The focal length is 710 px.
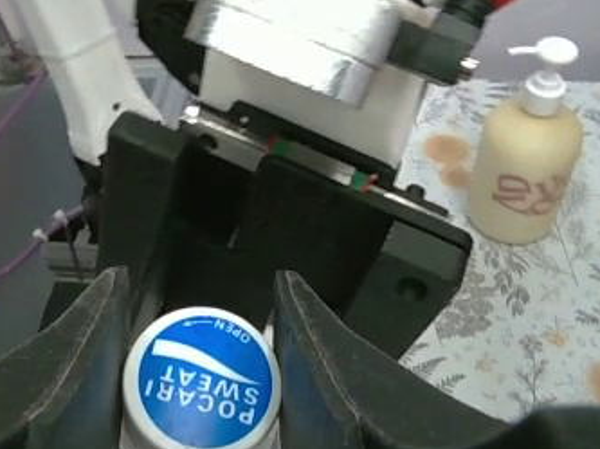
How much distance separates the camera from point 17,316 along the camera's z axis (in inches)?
24.18

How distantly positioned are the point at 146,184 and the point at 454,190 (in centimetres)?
55.1

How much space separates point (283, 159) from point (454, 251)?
0.051 meters

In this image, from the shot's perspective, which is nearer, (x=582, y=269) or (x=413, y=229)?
(x=413, y=229)

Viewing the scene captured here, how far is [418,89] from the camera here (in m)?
0.178

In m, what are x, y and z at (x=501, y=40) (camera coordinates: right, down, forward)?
(0.227, -0.209, 0.826)

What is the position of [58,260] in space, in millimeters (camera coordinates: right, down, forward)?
(-229, 34, 651)

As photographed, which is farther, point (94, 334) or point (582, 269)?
point (582, 269)

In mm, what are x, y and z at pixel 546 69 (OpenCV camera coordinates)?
(189, -120, 567)

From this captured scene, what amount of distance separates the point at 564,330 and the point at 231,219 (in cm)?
45.6

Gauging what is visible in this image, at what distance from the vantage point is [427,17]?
154 mm

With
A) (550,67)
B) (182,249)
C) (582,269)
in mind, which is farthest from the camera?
(582,269)

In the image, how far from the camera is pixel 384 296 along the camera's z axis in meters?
0.192

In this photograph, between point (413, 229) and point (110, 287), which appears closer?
point (110, 287)

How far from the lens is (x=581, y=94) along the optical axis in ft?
2.630

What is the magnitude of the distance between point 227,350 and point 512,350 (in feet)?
1.677

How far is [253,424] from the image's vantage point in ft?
0.382

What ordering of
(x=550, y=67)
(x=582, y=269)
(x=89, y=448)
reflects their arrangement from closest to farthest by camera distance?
(x=89, y=448) → (x=550, y=67) → (x=582, y=269)

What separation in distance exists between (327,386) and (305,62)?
8.0cm

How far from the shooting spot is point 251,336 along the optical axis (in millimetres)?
124

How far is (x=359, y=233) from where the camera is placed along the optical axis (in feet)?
0.661

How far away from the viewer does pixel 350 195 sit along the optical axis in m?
0.193

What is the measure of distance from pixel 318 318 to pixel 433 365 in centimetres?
49.0
